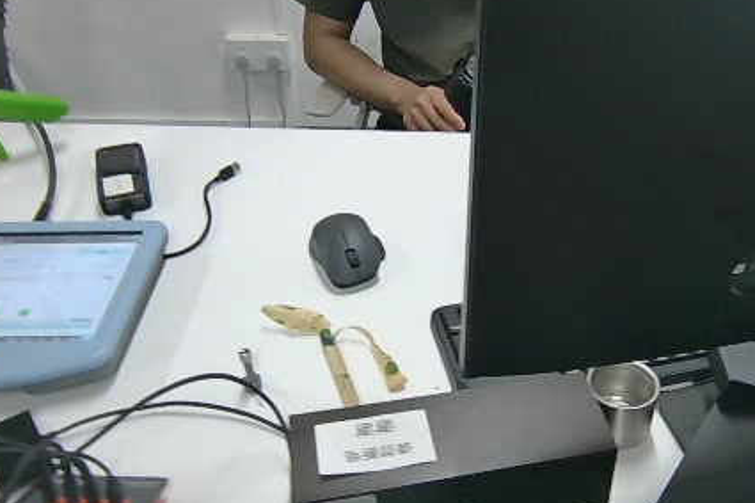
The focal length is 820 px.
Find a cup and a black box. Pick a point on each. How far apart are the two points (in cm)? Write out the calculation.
Cup: at (626, 388), depth ≈ 67.7 cm
Black box: at (524, 447), depth ≈ 57.9 cm
Difference in the image plane ≈ 9.2 cm
Depth difference = 67.7 − 57.9 = 9.8 cm
Distance = √(difference in the image plane² + depth difference²) = √(9.2² + 9.8²) = 13.4 cm
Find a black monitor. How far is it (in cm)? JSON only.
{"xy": [725, 45], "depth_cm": 41.0}
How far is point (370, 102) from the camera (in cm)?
138.6
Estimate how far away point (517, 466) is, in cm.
56.7
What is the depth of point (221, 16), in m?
2.218
